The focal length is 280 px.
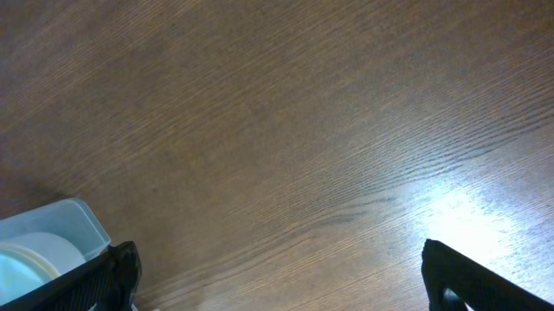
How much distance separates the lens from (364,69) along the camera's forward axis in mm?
276

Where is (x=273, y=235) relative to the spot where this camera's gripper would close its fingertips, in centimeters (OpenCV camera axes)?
(-0.1, 5.7, 22.3)

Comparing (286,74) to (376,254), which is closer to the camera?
(286,74)

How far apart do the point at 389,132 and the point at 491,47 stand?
12.1cm

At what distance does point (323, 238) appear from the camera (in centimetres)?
31.5

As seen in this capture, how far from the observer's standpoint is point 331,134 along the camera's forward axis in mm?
291

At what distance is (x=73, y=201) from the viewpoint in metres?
0.32

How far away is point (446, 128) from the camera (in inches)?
11.13

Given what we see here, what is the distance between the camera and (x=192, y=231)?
323 millimetres

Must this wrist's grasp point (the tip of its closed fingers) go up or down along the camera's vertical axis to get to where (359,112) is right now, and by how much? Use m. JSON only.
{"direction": "up", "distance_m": 0.077}

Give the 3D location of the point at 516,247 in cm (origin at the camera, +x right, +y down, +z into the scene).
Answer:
(26.4, 10.2, 30.3)

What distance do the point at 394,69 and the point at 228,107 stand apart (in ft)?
0.56

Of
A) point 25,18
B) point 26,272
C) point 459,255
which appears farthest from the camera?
point 25,18

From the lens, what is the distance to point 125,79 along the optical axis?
0.961 feet

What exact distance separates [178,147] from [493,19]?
0.33 m

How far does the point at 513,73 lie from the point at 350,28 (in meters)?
0.16

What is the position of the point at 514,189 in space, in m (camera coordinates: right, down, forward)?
(0.251, 0.037, 0.291)

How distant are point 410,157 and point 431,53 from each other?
104mm

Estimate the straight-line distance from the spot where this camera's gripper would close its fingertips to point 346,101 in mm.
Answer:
221

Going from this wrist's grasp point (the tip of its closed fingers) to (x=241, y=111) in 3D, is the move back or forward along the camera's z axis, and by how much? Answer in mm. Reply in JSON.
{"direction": "forward", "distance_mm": 197}

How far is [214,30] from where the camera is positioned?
0.912ft

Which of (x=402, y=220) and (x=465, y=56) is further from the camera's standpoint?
(x=402, y=220)

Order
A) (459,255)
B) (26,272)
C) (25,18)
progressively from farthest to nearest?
1. (25,18)
2. (26,272)
3. (459,255)

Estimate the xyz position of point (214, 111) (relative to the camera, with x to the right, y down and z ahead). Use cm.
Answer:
(-6.3, -4.5, 29.4)

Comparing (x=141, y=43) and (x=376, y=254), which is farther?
(x=376, y=254)

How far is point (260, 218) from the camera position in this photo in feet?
1.03

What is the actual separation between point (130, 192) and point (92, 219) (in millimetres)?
61
